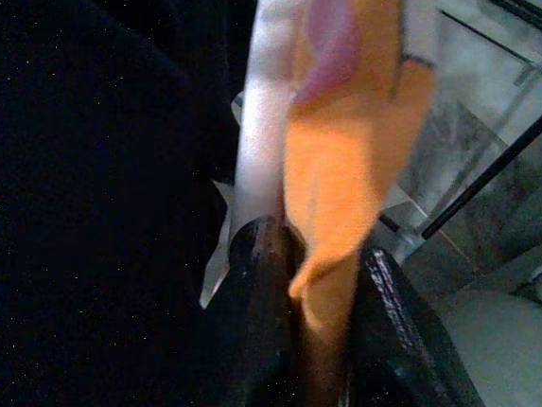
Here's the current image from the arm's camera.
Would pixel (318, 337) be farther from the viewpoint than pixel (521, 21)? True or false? False
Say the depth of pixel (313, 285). ~6.3 centimeters
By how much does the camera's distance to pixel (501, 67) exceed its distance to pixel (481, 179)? ~17.0 centimeters
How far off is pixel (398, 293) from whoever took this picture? ~6.5 centimeters
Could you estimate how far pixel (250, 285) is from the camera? ~6.4 centimeters
